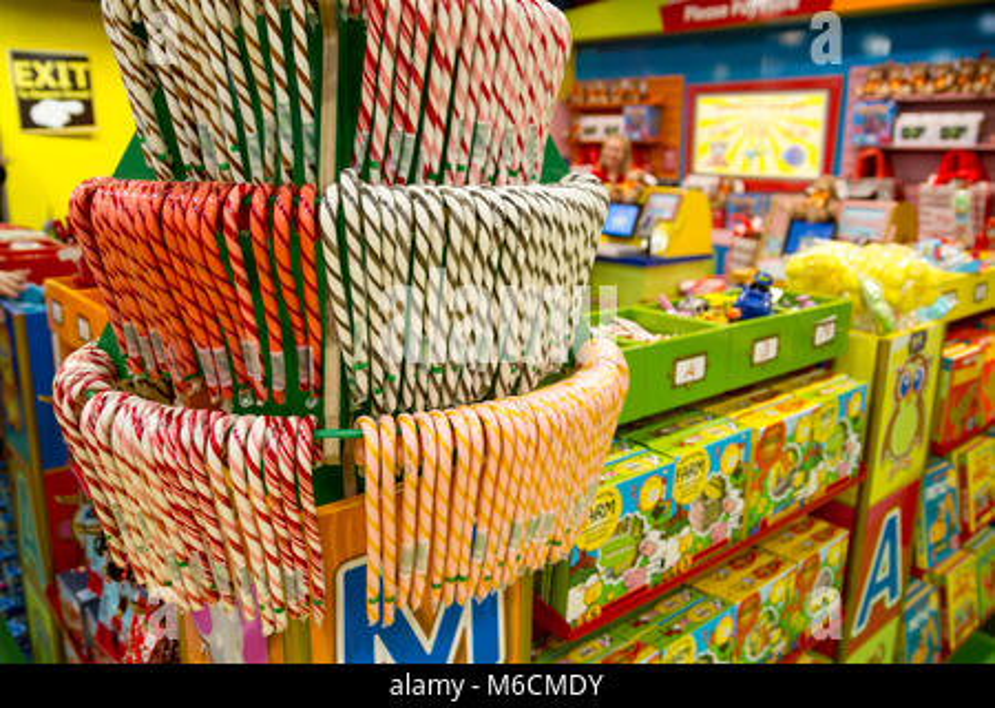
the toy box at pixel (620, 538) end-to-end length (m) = 0.25
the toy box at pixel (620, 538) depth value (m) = 1.45
